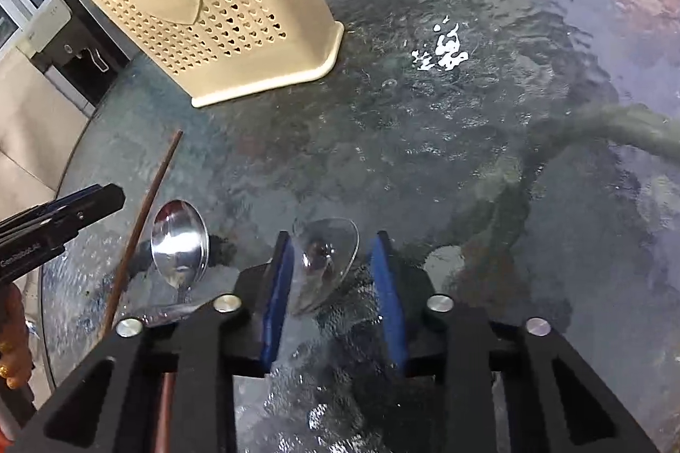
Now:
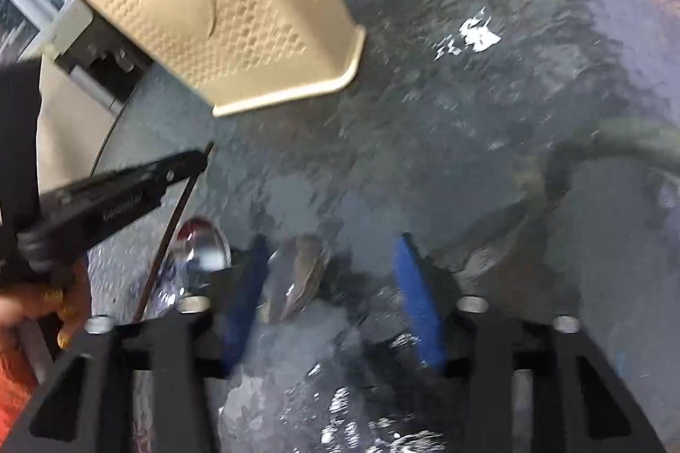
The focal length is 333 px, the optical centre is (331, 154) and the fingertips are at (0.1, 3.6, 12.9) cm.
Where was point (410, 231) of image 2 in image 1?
[385, 229]
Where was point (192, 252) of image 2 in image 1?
[168, 234]
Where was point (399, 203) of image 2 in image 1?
[371, 195]
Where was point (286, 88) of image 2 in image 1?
[266, 77]
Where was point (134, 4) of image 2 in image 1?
out of view
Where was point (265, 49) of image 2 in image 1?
[247, 38]
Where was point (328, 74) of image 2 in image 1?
[308, 64]
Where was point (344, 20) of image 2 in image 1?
[325, 12]
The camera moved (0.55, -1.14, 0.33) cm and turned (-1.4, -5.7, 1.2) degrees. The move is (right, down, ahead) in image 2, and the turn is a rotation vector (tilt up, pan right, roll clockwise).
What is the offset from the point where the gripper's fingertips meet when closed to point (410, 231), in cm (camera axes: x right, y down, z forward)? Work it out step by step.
Same point in image 1: (385, 229)
Lens distortion: small
Without the rotation = (385, 229) rotated by (1.4, 5.7, -1.2) degrees = (421, 221)
Parallax in x = 421 - 410 = 11 px
Pixels from centre = 421 - 331 = 90 px
Depth = (focal length * move right - pixels from centre * move ahead) / parallax = (333 * 0.55 - 90 * 0.33) / 11 = (183.15 - 29.7) / 11 = 153.45 / 11 = 13.9 cm
Right of the camera = (x - centre x) * depth / focal length = (410 - 331) * 13.9 / 333 = 3.3 cm
Down from the camera = (y - centre y) * depth / focal length = (231 - 154) * 13.9 / 333 = 3.2 cm
Offset = (right, down, depth) - fingertips = (3.3, 3.2, 13.9) - (0.1, 3.6, 12.9) = (3.2, -0.4, 1.0) cm
Between the fingers? maybe
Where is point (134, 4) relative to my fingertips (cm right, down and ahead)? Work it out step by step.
Same point in image 1: out of view, so can't triangulate
Depth ~ 16.7 cm
Right of the camera ~ -12.4 cm
Down from the camera ~ -9.5 cm
Offset = (right, down, depth) - fingertips = (-12.4, -9.5, 16.7) - (0.1, 3.6, 12.9) = (-12.5, -13.1, 3.8) cm
Between the fingers? no
